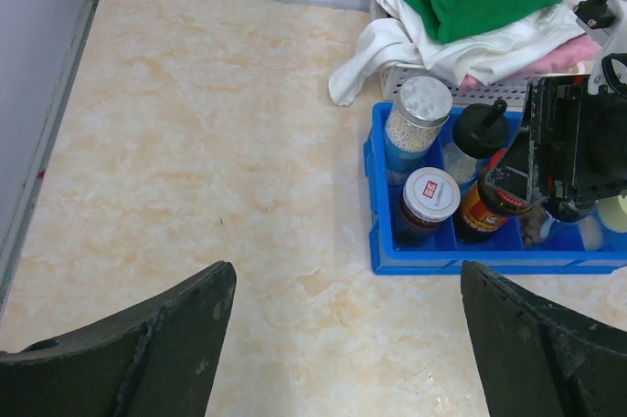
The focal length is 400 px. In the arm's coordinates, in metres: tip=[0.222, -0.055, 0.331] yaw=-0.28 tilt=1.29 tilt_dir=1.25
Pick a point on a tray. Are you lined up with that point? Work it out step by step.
Tray: pixel (557, 258)
Going straight down, the gripper lands at: (301, 351)
Offset right in the picture: about 0.273 m
Offset up in the picture: about 0.093 m
Picture right, in the arm's axes = (cos(yaw), sin(yaw)) = (cos(-0.28), sin(-0.28)) = (0.961, -0.276)
Picture up, in the arm's axes = (-sin(yaw), cos(yaw)) = (0.276, 0.961)
Move = offset right * picture right + offset up * picture up = 0.273 * (0.961, -0.276) + 0.093 * (0.276, 0.961) = (0.288, 0.014) m
Goal = tip + move = (0.222, -0.055) + (0.288, 0.014) = (0.510, -0.041) m
Length of the move = sqrt(0.288^2 + 0.014^2) = 0.288 m
Lined up (within 0.02 m)? 0.288 >= 0.02, so no
